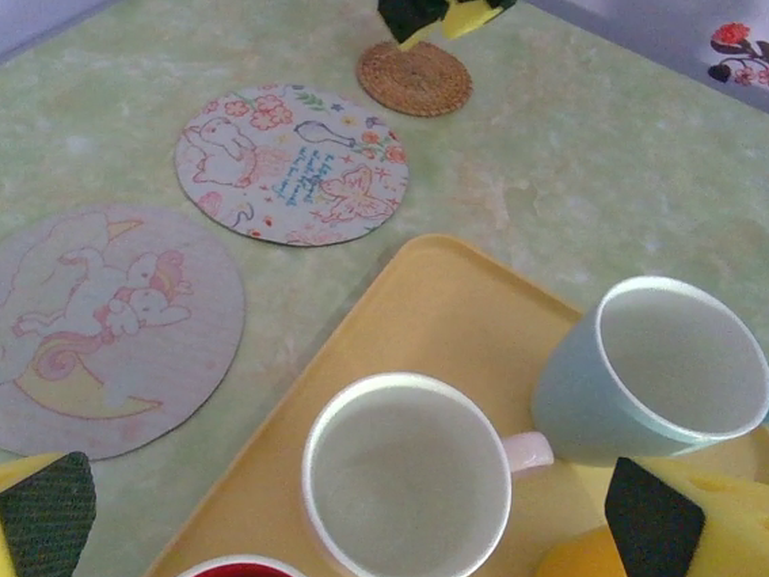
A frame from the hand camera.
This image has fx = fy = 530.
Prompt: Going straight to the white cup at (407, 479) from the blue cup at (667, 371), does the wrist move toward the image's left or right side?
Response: Left.

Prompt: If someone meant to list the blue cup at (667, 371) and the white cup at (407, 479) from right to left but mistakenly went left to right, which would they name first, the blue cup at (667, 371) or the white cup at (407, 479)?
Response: The white cup.

